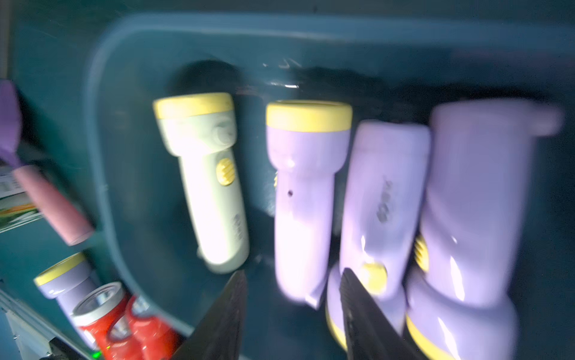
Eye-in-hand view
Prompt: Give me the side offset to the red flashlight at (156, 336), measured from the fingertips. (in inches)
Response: 5.4 to the left

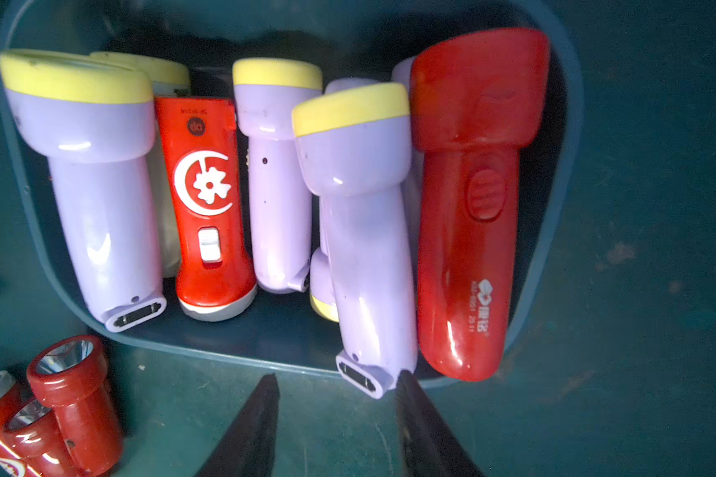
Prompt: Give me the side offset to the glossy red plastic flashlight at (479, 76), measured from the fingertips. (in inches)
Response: 1.7 to the right

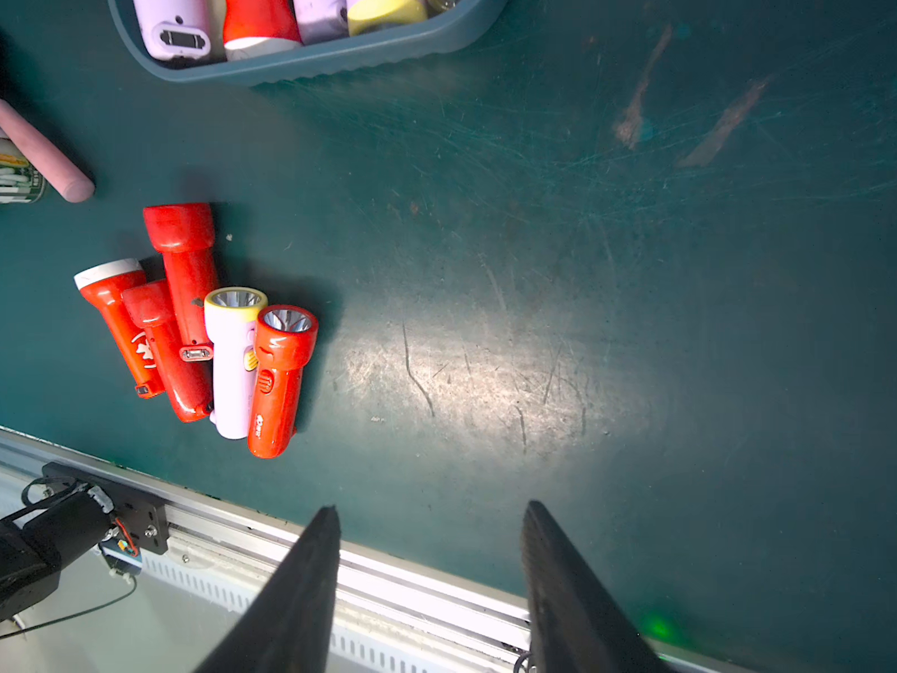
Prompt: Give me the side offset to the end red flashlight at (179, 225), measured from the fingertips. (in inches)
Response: 7.4 to the left

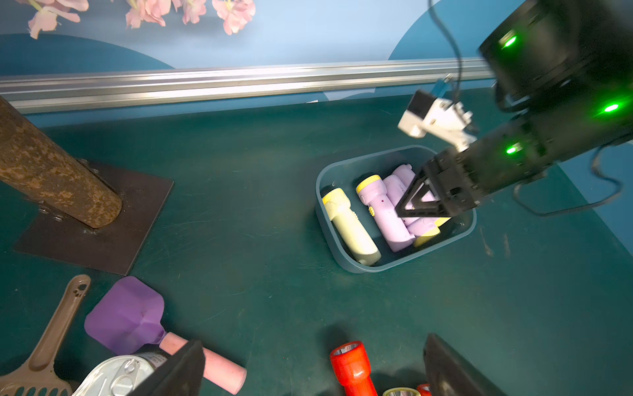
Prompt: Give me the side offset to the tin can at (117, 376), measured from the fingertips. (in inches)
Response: 7.2 to the left

